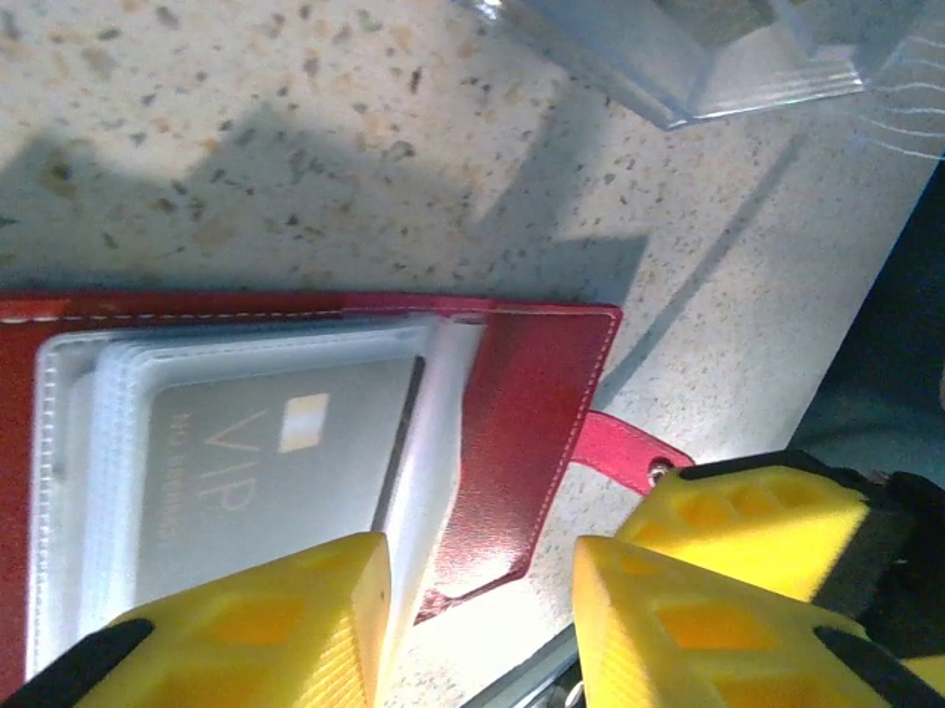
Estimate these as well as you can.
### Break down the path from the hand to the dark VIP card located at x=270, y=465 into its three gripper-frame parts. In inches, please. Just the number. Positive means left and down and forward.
1.4, -0.4, 0.4

